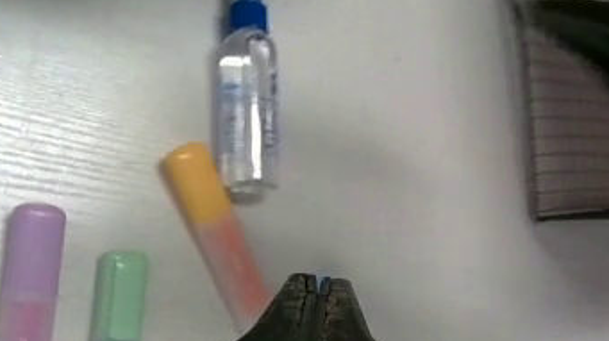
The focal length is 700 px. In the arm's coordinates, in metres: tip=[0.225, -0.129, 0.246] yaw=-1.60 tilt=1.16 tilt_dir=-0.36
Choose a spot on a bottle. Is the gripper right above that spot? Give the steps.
Bottle: pixel (247, 106)
Where the gripper would land: (46, 314)
Gap right in the image: about 0.095 m
Gap up in the image: about 0.116 m
Image right, in the arm's axes = (cos(yaw), sin(yaw)) = (cos(-1.60), sin(-1.60)) = (-0.029, -1.000)
Image up, in the arm's axes = (-sin(yaw), cos(yaw)) = (1.000, -0.029)
Move = gap right * image right + gap up * image up = 0.095 * (-0.029, -1.000) + 0.116 * (1.000, -0.029) = (0.113, -0.098) m
New position = tip + move = (0.225, -0.129) + (0.113, -0.098) = (0.338, -0.227) m
Length of the move = sqrt(0.113^2 + (-0.098)^2) = 0.150 m
Lined up (within 0.02 m)? 0.150 >= 0.02, so no
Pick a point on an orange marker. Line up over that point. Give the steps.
Orange marker: pixel (213, 229)
Where the gripper would land: (46, 314)
Gap right in the image: about 0.082 m
Gap up in the image: about 0.047 m
Image right, in the arm's axes = (cos(yaw), sin(yaw)) = (cos(-1.60), sin(-1.60)) = (-0.029, -1.000)
Image up, in the arm's axes = (-sin(yaw), cos(yaw)) = (1.000, -0.029)
Move = gap right * image right + gap up * image up = 0.082 * (-0.029, -1.000) + 0.047 * (1.000, -0.029) = (0.045, -0.083) m
New position = tip + move = (0.225, -0.129) + (0.045, -0.083) = (0.270, -0.212) m
Length of the move = sqrt(0.045^2 + (-0.083)^2) = 0.094 m
Already lined up (within 0.02 m)? 0.094 >= 0.02, so no
